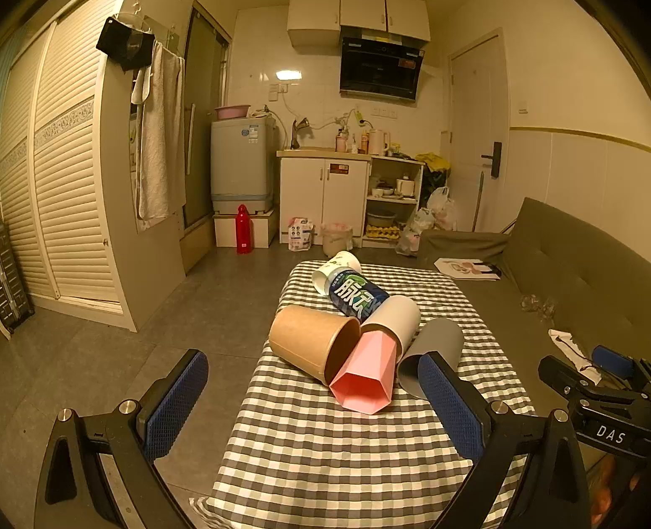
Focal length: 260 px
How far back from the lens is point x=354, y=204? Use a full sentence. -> In this image, the depth of point x=354, y=204 is roughly 6.9 feet.
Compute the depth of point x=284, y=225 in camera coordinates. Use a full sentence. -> Measured from the camera, point x=284, y=225 is 7.1 feet away.
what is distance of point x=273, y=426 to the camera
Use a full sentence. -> From the lens, point x=273, y=426 is about 0.8 feet away.
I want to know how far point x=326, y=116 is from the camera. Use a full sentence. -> The estimated depth of point x=326, y=116 from the camera is 7.1 feet.
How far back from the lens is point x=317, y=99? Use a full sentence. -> The picture puts point x=317, y=99 at a depth of 6.9 feet.
